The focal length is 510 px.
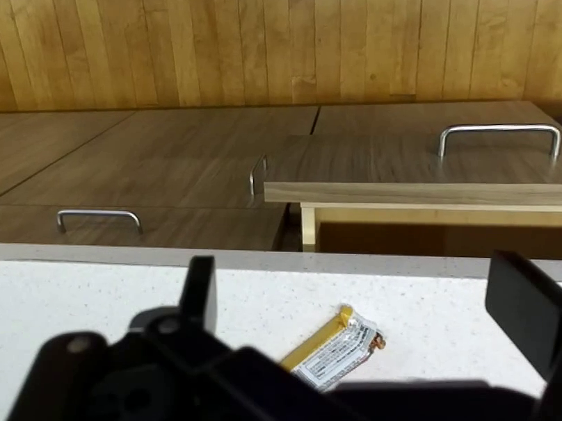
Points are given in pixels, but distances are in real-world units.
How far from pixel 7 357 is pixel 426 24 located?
1020mm

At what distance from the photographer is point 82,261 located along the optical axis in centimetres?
48.0

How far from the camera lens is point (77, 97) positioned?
51.85 inches

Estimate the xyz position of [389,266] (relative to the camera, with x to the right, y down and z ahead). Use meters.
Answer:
(0.095, 0.049, 0.449)

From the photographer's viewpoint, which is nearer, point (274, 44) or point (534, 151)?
point (534, 151)

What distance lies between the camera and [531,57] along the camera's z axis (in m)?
1.123

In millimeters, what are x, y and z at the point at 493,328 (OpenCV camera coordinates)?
(181, 101, 441)

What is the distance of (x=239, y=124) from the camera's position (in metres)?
1.051

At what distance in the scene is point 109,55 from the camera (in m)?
1.261

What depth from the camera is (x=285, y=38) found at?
118.2cm

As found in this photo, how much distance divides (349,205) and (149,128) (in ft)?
2.311

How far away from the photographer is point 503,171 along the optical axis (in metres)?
0.460

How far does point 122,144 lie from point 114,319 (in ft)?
1.743

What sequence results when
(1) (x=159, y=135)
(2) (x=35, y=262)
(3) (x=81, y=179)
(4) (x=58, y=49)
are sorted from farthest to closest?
(4) (x=58, y=49)
(1) (x=159, y=135)
(3) (x=81, y=179)
(2) (x=35, y=262)

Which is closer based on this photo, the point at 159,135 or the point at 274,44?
the point at 159,135

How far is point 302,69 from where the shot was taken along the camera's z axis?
1.204 m

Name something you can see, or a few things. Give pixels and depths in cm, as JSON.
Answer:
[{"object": "white counter", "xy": [16, 312], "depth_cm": 51.4}, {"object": "yellow-wrapped bar", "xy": [333, 350], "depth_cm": 47.1}]

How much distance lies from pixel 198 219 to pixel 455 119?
0.591 metres
